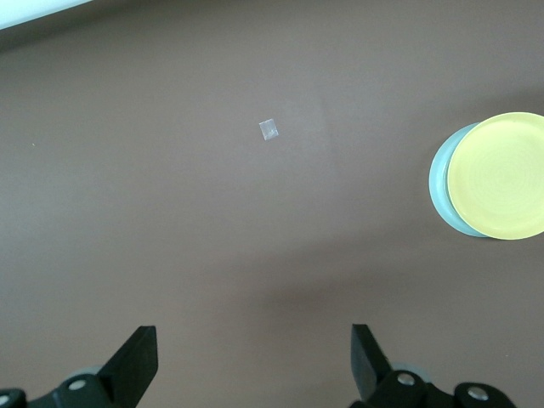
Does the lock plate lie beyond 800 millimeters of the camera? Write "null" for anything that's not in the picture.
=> null
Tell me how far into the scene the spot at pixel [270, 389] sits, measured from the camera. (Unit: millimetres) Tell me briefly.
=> Roughly 580 millimeters from the viewpoint.
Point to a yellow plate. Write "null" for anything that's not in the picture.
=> [501, 174]
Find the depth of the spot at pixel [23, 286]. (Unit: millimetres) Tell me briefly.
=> Approximately 612 millimeters.
